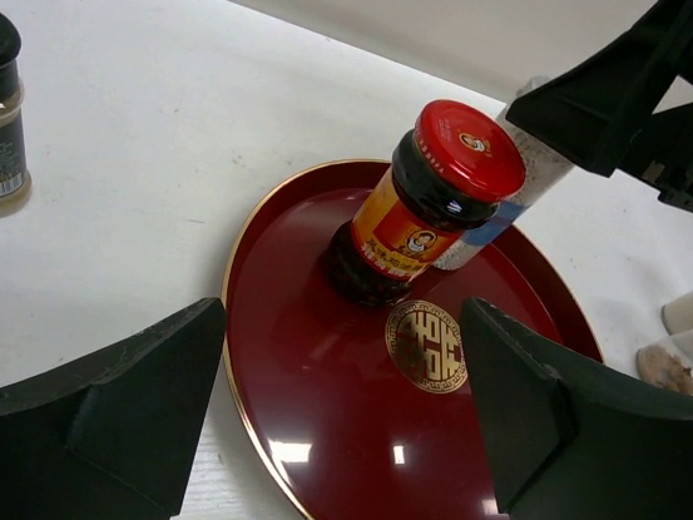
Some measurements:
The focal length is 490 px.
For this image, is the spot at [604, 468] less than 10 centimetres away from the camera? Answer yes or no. Yes
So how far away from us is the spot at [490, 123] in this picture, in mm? Along the camera's viewing axis, the spot at [490, 123] is 271 millimetres out.
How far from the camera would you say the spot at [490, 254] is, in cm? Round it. Relative to the camera, the spot at [490, 254] sits at a depth of 43 centimetres.
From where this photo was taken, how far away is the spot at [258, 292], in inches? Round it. The spot at [258, 292] lies at roughly 12 inches from the camera.
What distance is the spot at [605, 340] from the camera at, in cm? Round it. The distance between the lens and the spot at [605, 340] is 44 centimetres.
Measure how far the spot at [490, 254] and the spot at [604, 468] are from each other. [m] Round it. The vector from the spot at [490, 254] to the spot at [604, 468] has a length of 0.38 metres.
